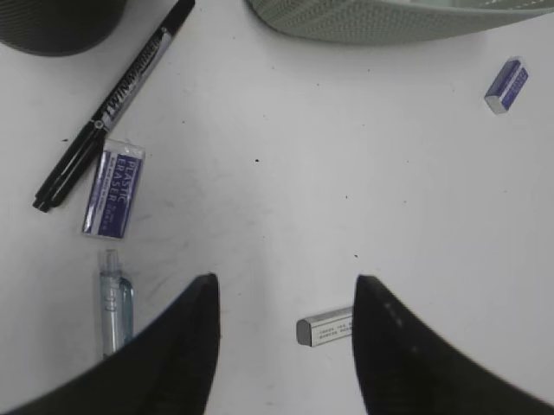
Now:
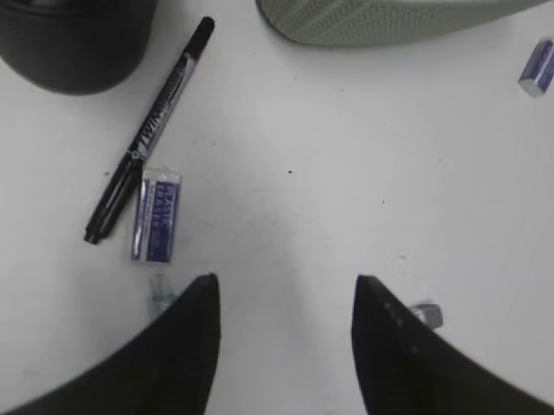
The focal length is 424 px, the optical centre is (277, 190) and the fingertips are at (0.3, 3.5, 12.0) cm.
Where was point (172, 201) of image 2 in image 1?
[133, 176]
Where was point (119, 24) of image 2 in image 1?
out of view
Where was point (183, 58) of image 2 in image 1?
[160, 32]
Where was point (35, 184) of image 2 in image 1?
out of view
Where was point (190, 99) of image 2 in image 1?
[163, 74]
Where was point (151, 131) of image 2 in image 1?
[117, 102]
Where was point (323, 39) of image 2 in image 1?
[304, 30]
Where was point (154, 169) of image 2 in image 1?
[116, 142]
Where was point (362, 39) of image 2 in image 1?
[343, 35]
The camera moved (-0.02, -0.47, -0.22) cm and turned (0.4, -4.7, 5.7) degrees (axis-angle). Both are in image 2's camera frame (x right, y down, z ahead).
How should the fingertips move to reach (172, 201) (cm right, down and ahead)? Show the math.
Same point in image 1: (133, 176)
Lens distortion: small
Corrected for the turn = (133, 176) rotated by (-0.4, 4.7, -5.7) degrees = (170, 192)
Parallax in y = 192 - 201 = -9 px, too small to triangulate
Estimated depth ≈ 23.1 cm
Right of the camera = (x - centre x) × depth / focal length = (172 - 277) × 23.1 / 424 = -5.7 cm
Down from the camera = (y - centre y) × depth / focal length = (201 - 190) × 23.1 / 424 = 0.6 cm
From the fingertips = (right, down, depth) - fingertips = (-5.7, 0.6, 23.1) - (0.3, 3.5, 12.0) = (-6.0, -2.9, 11.1) cm
Is that point where the fingertips would close? no
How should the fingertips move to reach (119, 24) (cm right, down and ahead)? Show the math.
Same point in image 1: out of view, so can't triangulate
Estimated depth ≈ 16.3 cm
Right of the camera = (x - centre x) × depth / focal length = (119 - 277) × 16.3 / 424 = -6.1 cm
Down from the camera = (y - centre y) × depth / focal length = (24 - 190) × 16.3 / 424 = -6.4 cm
From the fingertips = (right, down, depth) - fingertips = (-6.1, -6.4, 16.3) - (0.3, 3.5, 12.0) = (-6.4, -9.9, 4.3) cm
Is that point where the fingertips would close? no
